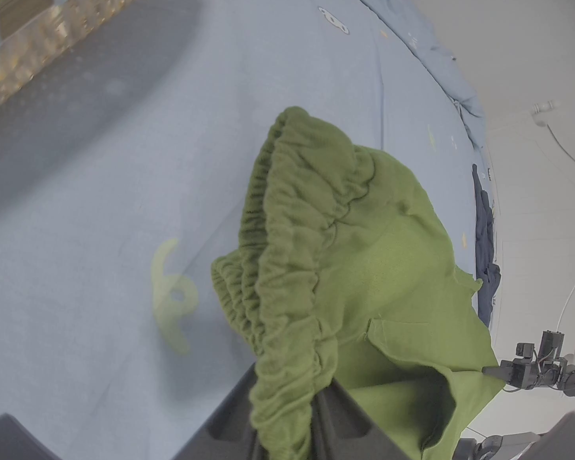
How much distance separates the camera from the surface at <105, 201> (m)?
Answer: 0.074 meters
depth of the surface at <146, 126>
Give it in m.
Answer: 0.087 meters
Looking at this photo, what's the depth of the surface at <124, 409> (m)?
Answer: 0.059 meters
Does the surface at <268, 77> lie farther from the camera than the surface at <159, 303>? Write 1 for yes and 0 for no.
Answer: 1
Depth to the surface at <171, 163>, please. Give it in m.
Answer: 0.093 meters
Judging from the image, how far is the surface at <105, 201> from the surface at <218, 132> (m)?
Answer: 0.069 meters
